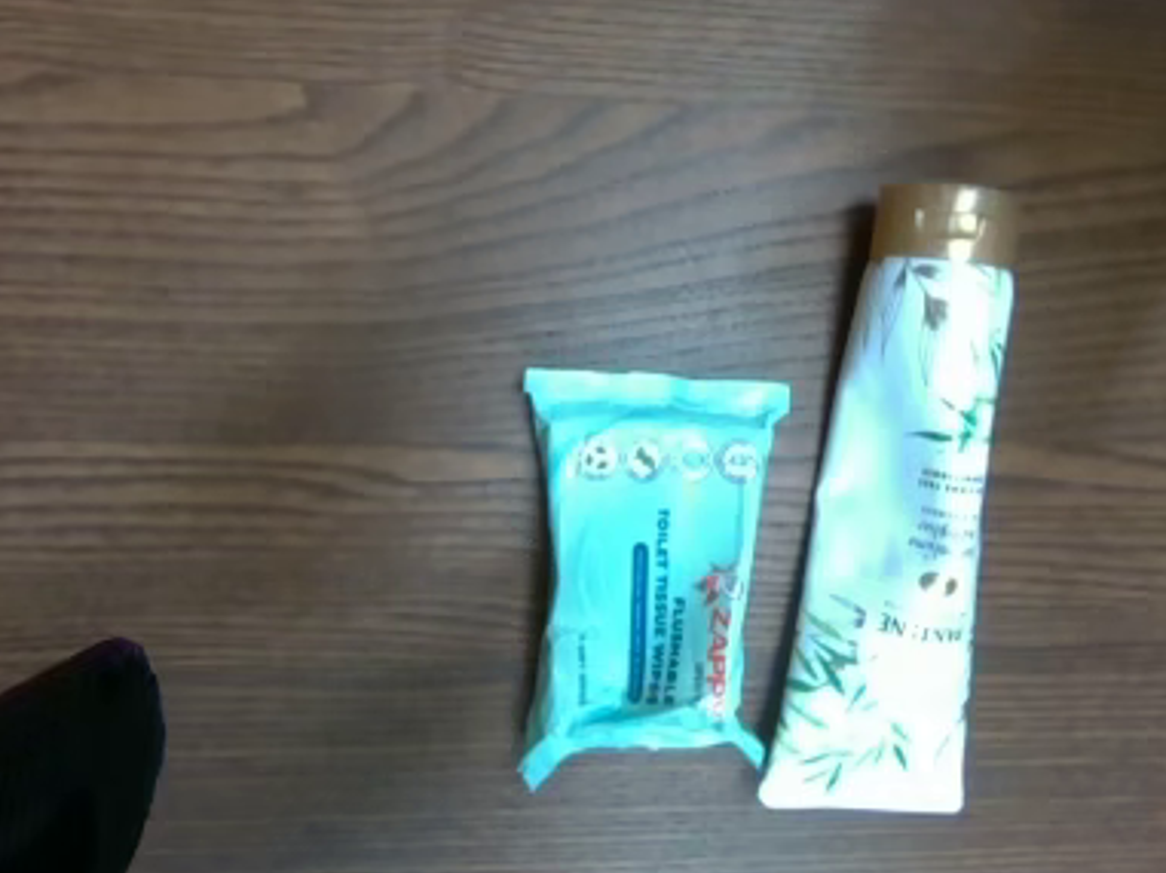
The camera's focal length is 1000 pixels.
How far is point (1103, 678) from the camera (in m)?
0.360
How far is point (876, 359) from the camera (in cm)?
33.3
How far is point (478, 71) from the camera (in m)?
0.347
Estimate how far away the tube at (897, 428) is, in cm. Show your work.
Physical size ≈ 20.6 cm
Edge pixels: (860, 806), (921, 184)
Size in the image = √((921 − 860)² + (806 − 184)²) = 625 px
Depth = focal length × physical size / size in the image = 1000 × 20.6 / 625 = 33.0 cm
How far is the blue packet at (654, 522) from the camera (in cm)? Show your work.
Physical size ≈ 11.8 cm
Edge pixels: (653, 749), (656, 376)
Size in the image = √((656 − 653)² + (749 − 376)²) = 373 px
Depth = focal length × physical size / size in the image = 1000 × 11.8 / 373 = 31.6 cm
